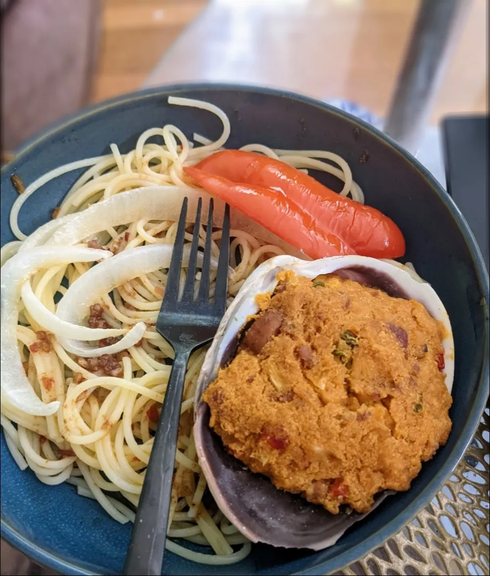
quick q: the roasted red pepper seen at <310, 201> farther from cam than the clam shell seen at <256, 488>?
yes
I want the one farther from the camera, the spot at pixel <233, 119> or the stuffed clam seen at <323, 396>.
the spot at pixel <233, 119>
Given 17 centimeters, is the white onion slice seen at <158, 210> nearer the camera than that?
no
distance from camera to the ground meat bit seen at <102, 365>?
around 27.9 centimeters
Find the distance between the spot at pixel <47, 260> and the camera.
around 28.0 centimeters
